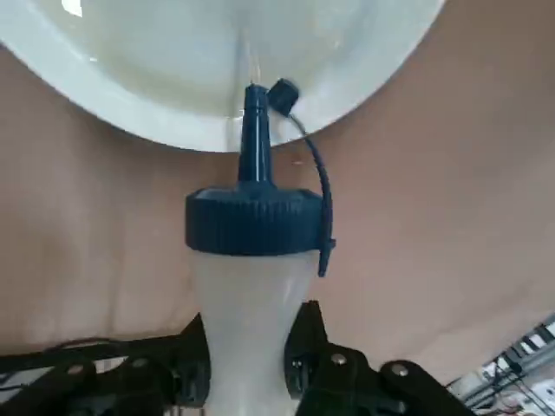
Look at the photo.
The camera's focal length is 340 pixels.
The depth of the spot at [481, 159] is 26.5 centimeters.
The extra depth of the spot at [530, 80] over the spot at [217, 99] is 6.2 centimeters.
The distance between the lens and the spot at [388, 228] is 29.3 centimeters.
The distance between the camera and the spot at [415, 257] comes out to 34.4 centimeters.
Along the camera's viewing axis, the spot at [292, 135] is 16.9 centimeters out.
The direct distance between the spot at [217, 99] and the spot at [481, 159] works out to 21.7 centimeters.
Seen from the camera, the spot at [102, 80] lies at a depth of 13.5 centimeters.
